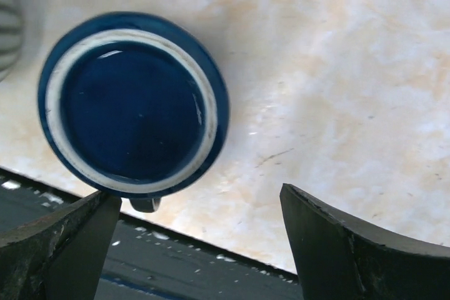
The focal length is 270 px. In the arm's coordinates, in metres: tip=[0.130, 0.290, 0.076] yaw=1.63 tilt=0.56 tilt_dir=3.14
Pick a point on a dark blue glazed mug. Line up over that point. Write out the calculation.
Dark blue glazed mug: at (134, 97)
Where the gripper would land: (198, 153)
Error right in the image ≈ -0.027 m
Error up in the image ≈ 0.053 m
Image right, in the arm's axes = (cos(yaw), sin(yaw)) = (cos(1.63), sin(1.63)) = (-0.059, 0.998)
Image up, in the arm's axes = (-sin(yaw), cos(yaw)) = (-0.998, -0.059)
Move = error right · image right + error up · image up = -0.027 · (-0.059, 0.998) + 0.053 · (-0.998, -0.059) = (-0.051, -0.030) m
Goal = tip + move = (0.130, 0.290) + (-0.051, -0.030) = (0.079, 0.260) m
Length of the move = √((-0.051)² + (-0.030)²) = 0.059 m
Already lined up (within 0.02 m)? 0.059 ≥ 0.02, so no
